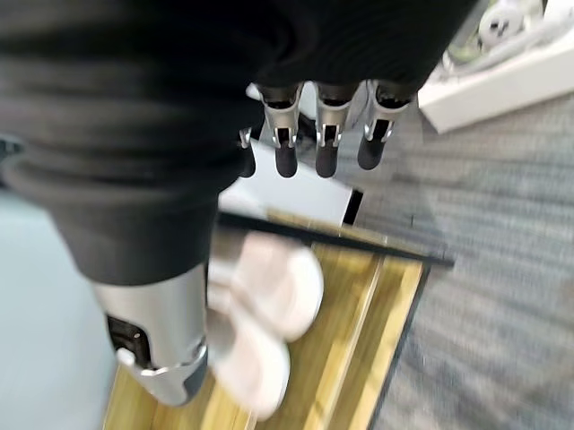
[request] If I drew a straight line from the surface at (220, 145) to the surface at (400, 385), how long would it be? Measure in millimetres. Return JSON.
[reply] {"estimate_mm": 729}
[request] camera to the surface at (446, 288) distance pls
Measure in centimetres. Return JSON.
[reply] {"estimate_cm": 58.4}
